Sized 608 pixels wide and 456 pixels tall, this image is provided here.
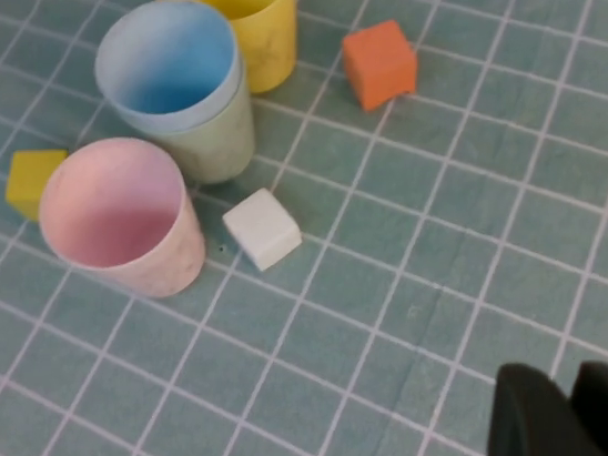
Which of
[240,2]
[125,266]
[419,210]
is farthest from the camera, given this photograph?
[240,2]

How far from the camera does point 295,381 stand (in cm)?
38.2

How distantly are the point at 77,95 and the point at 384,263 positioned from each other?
0.250 meters

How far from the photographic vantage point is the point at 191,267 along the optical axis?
39.0 centimetres

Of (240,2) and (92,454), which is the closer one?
(92,454)

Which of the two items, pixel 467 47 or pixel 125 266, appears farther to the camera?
pixel 467 47

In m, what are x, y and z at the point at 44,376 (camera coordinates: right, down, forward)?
(-0.154, 0.089, 0.397)

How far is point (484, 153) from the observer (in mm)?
425

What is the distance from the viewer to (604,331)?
0.376m

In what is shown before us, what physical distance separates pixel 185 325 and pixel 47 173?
0.418 ft

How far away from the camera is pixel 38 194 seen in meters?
0.405

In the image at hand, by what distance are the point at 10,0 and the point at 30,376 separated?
0.976 feet

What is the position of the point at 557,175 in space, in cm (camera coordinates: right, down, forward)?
(15.3, -3.2, 41.4)

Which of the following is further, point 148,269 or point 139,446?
point 139,446

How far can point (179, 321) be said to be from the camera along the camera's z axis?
0.402m

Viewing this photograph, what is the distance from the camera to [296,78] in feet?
1.515

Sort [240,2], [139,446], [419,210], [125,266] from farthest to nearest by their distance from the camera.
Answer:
[240,2] > [419,210] > [139,446] > [125,266]

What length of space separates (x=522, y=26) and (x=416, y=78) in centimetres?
8.0

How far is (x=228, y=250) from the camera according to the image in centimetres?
41.7

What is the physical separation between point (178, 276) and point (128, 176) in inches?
2.49

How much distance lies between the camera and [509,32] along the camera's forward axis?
0.458 meters

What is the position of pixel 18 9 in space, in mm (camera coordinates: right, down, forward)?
(-219, -168, 512)

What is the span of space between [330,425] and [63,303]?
180 mm
